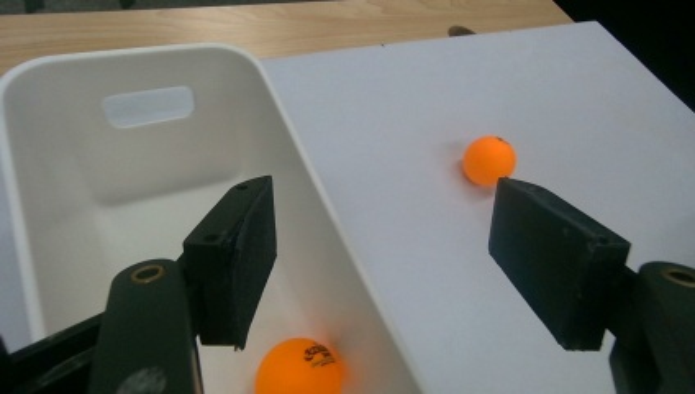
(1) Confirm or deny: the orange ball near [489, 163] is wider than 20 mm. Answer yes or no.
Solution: yes
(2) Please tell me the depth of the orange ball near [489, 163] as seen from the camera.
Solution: Maybe 10.7 in.
